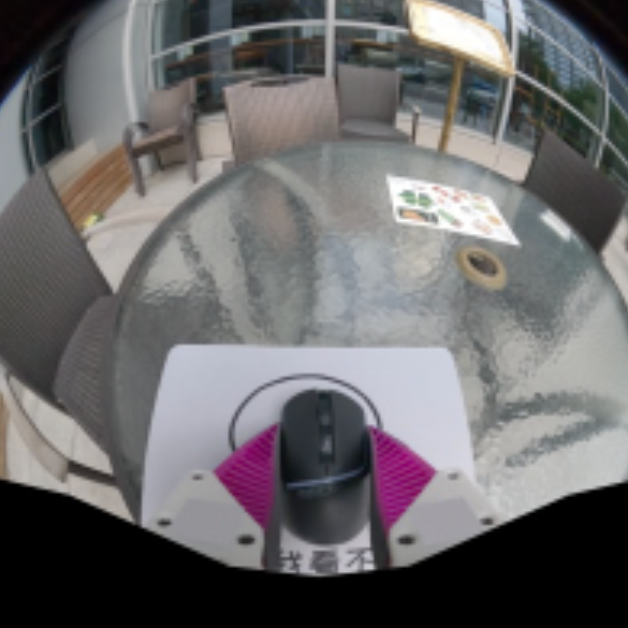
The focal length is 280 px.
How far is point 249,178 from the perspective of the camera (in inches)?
17.78

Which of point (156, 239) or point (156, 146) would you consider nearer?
point (156, 239)

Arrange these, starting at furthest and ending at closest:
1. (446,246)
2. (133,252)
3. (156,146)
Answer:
(156,146)
(133,252)
(446,246)

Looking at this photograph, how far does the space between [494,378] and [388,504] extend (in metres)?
0.20

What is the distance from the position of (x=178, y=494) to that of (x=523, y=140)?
4.05 meters

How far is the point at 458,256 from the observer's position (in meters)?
0.32

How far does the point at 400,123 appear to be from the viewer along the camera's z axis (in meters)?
2.17

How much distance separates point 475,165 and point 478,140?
245.8cm

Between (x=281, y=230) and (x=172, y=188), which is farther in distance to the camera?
(x=172, y=188)

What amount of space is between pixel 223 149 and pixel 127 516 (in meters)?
3.04

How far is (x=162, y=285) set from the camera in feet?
0.99

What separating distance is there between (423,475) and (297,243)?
290mm

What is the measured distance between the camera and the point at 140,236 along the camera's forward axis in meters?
1.71

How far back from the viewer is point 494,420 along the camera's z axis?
0.20 meters

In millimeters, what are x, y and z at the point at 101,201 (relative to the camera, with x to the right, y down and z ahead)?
(-2039, -1094, 1931)

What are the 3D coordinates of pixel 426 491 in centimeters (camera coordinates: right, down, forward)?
(4.2, 6.6, 8.3)

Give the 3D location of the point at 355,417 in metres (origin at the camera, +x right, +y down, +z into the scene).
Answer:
(0.024, 0.059, 0.152)

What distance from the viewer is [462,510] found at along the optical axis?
0.07 meters

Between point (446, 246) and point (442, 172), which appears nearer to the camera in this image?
point (446, 246)

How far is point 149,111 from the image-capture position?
1.77 meters

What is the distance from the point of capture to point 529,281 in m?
0.30

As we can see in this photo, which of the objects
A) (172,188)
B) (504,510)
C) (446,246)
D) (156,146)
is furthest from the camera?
(172,188)

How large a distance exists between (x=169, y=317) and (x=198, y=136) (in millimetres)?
2917
